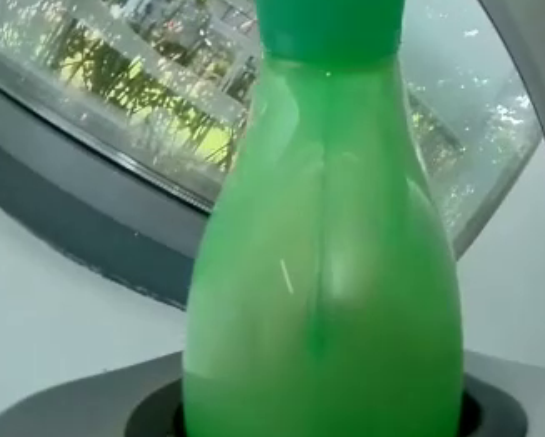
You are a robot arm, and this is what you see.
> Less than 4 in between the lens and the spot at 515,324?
no
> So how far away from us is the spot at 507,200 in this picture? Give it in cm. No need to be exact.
Roughly 28 cm.
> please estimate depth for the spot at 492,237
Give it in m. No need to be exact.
The camera is 0.28 m from the spot at 492,237.
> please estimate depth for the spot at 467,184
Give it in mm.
I'd say 314 mm.
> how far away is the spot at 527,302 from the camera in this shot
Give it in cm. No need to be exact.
Looks like 20 cm.
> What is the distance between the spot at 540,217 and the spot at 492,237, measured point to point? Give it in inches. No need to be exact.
Around 3 in.
